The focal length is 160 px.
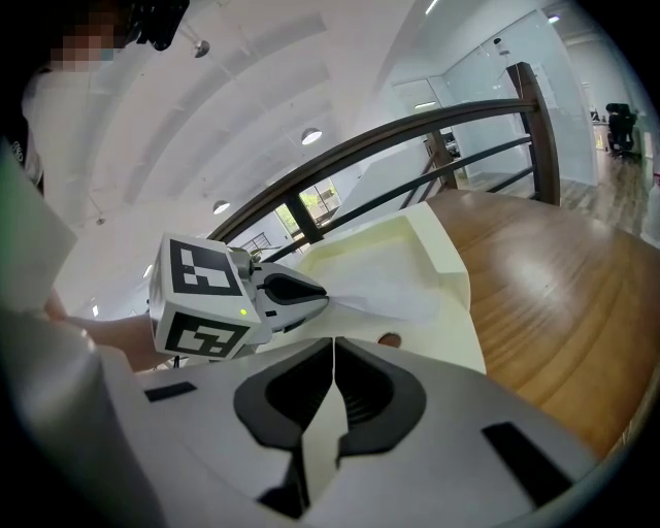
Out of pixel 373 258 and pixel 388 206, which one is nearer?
pixel 373 258

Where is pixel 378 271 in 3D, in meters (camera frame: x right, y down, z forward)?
(0.080, 0.017, 0.267)

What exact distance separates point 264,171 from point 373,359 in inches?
220.78

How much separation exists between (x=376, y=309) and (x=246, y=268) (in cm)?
16.4

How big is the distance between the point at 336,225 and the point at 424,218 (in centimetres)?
39.9

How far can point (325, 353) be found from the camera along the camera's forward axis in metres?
0.095

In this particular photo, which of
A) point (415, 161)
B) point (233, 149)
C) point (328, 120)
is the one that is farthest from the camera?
point (328, 120)

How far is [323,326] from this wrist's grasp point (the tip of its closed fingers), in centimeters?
12.5

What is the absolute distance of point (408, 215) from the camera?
26.1cm

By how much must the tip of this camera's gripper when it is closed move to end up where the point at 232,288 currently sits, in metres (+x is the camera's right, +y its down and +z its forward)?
(-0.071, -0.033, 0.001)

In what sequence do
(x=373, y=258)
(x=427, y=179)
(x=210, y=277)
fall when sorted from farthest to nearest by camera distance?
(x=427, y=179) > (x=373, y=258) > (x=210, y=277)

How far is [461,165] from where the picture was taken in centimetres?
47.9

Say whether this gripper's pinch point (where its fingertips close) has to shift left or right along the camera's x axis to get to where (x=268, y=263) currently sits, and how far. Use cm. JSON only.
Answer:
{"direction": "left", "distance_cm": 8.1}

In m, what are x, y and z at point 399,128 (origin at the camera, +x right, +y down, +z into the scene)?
(0.227, -0.457, 0.414)

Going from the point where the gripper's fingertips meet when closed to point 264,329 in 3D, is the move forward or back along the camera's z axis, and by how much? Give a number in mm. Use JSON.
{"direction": "forward", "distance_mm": 28}

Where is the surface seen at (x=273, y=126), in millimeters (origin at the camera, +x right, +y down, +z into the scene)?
(-1555, -3549, 3178)

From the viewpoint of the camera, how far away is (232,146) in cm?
304.4

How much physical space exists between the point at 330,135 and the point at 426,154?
3.688m

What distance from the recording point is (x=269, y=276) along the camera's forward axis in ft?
0.610

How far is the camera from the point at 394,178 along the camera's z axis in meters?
1.861

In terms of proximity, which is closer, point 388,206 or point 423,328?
point 423,328

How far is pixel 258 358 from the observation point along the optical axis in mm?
67

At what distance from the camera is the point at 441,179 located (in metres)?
1.762

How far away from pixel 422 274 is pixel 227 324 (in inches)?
9.07

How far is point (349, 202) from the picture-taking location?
1.973 meters

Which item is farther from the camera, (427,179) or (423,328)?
(427,179)

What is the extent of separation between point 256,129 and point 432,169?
4.046 m
